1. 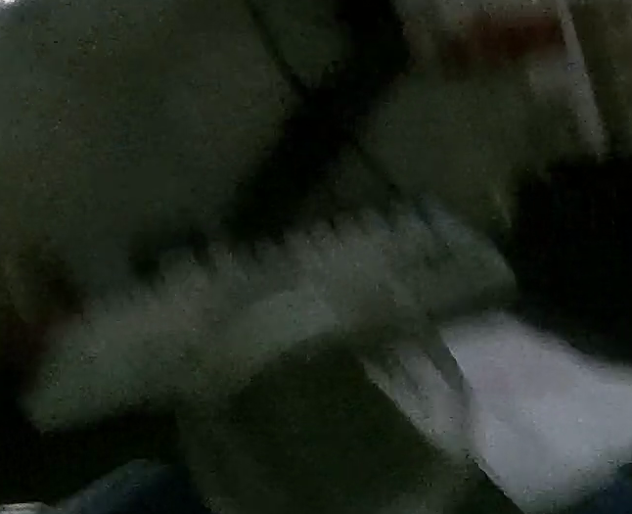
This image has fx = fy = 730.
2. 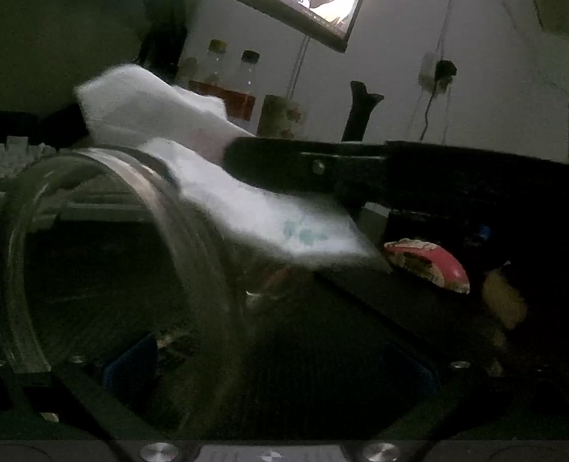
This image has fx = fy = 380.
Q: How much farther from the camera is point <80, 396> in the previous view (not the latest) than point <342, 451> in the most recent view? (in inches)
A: 15.2 inches.
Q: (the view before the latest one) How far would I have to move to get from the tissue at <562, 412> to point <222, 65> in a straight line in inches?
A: 19.3 inches.
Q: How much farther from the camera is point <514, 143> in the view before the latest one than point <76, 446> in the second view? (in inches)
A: 27.3 inches.
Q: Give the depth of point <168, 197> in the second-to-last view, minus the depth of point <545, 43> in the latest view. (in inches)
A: -26.4 inches.
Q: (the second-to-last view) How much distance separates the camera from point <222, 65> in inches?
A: 27.2 inches.
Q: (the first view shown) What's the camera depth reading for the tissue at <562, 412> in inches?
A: 12.6 inches.
